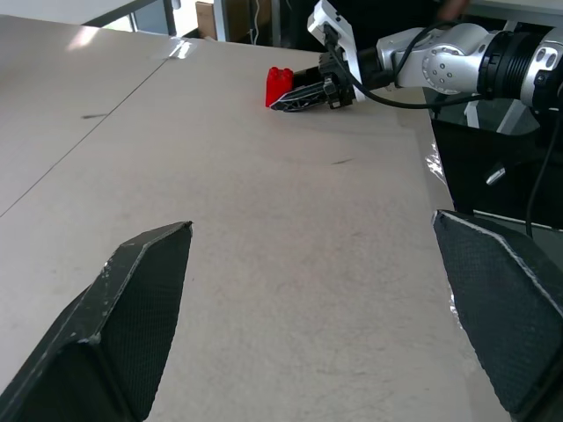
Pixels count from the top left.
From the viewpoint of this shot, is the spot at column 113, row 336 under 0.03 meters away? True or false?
false
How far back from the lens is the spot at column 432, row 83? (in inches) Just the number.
15.2
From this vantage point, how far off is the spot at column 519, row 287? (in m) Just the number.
0.066
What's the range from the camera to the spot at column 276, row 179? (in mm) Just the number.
345
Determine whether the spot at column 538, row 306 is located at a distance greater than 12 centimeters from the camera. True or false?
false
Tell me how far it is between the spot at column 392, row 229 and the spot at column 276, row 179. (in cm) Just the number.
12.0
